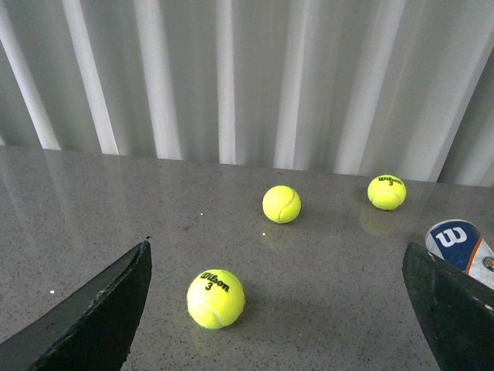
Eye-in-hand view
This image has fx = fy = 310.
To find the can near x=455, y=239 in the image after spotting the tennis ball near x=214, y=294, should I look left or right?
Right.
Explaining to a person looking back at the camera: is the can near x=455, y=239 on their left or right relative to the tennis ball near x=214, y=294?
Left.
